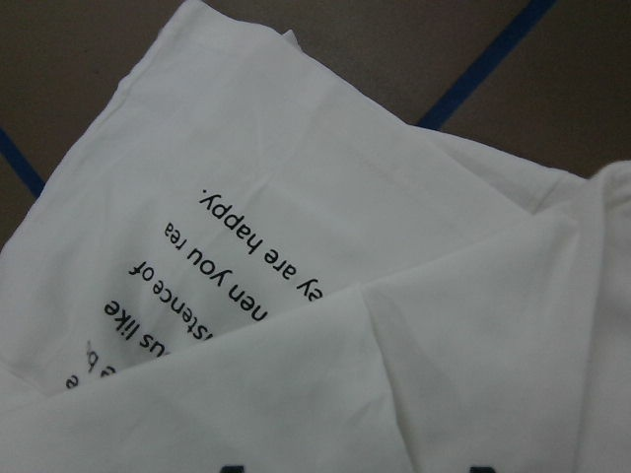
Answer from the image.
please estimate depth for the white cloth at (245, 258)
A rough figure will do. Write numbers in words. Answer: Twenty-two centimetres
